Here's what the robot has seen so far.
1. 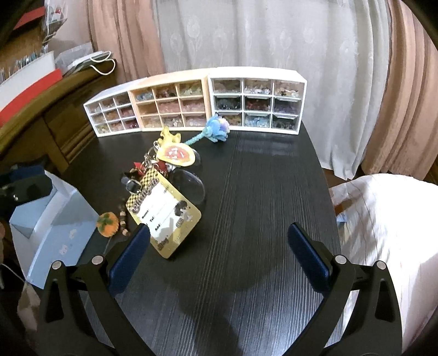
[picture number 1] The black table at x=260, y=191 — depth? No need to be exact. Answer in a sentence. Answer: The range from the camera to the black table at x=260, y=191 is 9 inches.
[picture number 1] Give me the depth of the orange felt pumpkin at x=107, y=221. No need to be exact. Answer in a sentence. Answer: The distance between the lens and the orange felt pumpkin at x=107, y=221 is 7 inches.
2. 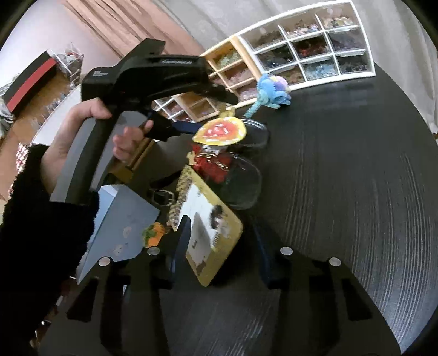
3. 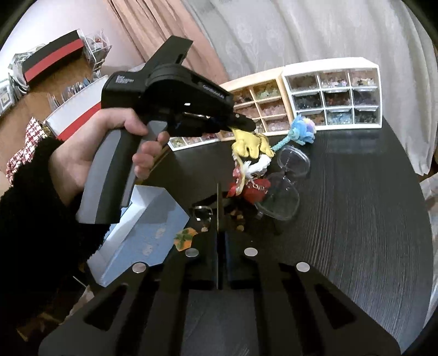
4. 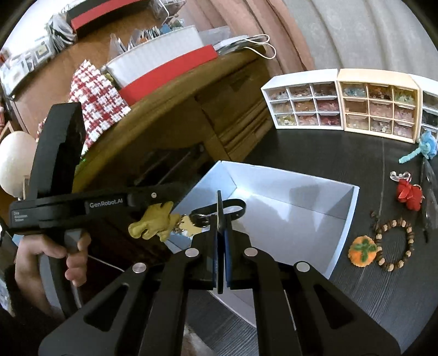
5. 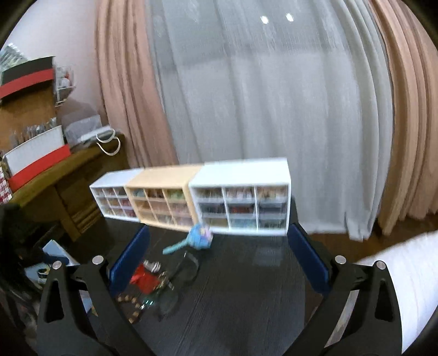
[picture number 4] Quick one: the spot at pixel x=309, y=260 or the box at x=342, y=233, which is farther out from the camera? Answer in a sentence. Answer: Between the box at x=342, y=233 and the spot at pixel x=309, y=260, the greater distance from the camera belongs to the spot at pixel x=309, y=260.
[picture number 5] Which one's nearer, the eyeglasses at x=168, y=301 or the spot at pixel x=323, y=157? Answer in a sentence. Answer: When the eyeglasses at x=168, y=301 and the spot at pixel x=323, y=157 are compared by distance to the camera, the closer is the eyeglasses at x=168, y=301.
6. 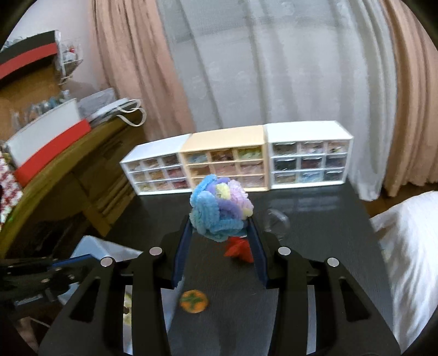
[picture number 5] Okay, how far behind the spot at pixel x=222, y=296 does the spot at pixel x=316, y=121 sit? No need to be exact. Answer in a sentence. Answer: The depth of the spot at pixel x=316, y=121 exceeds that of the spot at pixel x=222, y=296 by 17 inches.
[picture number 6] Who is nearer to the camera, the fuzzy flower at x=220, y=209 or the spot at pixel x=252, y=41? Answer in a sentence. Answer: Between the spot at pixel x=252, y=41 and the fuzzy flower at x=220, y=209, the nearer to the camera turns out to be the fuzzy flower at x=220, y=209.
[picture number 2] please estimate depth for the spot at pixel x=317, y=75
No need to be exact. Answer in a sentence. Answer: Relative to the camera, the spot at pixel x=317, y=75 sits at a depth of 7 inches.
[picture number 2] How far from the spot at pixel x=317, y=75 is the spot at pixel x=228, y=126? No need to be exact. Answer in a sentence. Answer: The actual distance between the spot at pixel x=228, y=126 and the spot at pixel x=317, y=75 is close to 7 inches.
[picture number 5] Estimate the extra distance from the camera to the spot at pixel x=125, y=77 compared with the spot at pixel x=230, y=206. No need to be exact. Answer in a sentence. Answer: The depth offset of the spot at pixel x=125, y=77 relative to the spot at pixel x=230, y=206 is 13 inches.
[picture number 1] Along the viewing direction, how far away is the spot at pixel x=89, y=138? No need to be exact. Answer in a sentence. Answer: The depth of the spot at pixel x=89, y=138 is 19 inches.
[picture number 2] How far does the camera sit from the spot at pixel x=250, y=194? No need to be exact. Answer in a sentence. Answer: The camera sees the spot at pixel x=250, y=194 at a depth of 6 inches.
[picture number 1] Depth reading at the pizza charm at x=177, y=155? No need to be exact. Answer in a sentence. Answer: The depth of the pizza charm at x=177, y=155 is 9 inches.
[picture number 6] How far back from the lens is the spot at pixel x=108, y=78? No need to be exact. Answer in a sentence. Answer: Measured from the camera, the spot at pixel x=108, y=78 is 28 inches away.
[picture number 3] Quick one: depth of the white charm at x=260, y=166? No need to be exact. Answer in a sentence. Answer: The white charm at x=260, y=166 is at a depth of 8 inches.
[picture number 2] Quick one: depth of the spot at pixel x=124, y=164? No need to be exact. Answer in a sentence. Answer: The spot at pixel x=124, y=164 has a depth from the camera of 6 inches.
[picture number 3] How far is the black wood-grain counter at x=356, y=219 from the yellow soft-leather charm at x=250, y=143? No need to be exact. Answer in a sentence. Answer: The black wood-grain counter at x=356, y=219 and the yellow soft-leather charm at x=250, y=143 are 6 inches apart.
